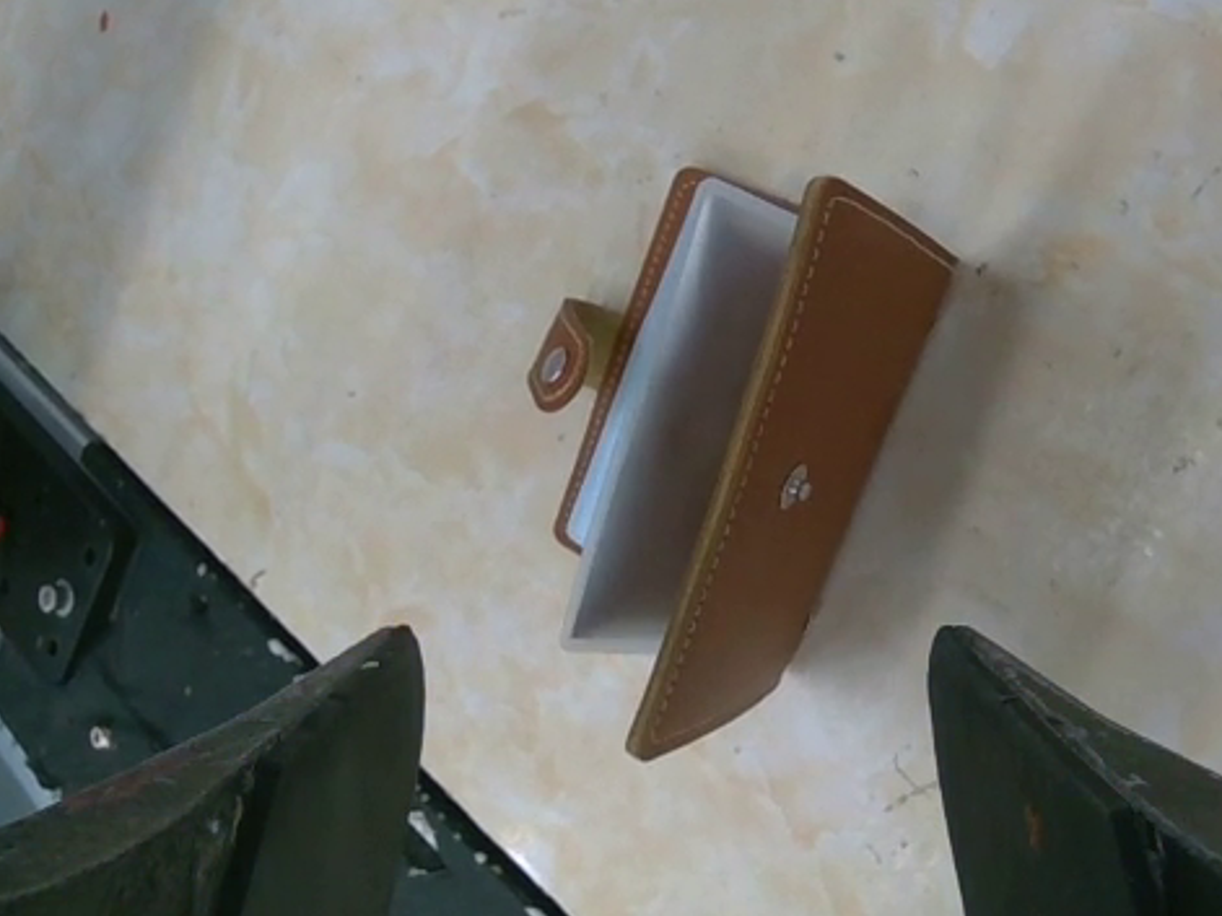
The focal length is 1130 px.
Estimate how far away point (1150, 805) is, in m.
0.088
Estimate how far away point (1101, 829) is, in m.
0.088
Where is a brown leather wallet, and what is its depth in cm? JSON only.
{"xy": [725, 512], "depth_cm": 21.2}
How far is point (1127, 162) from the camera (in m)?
0.235
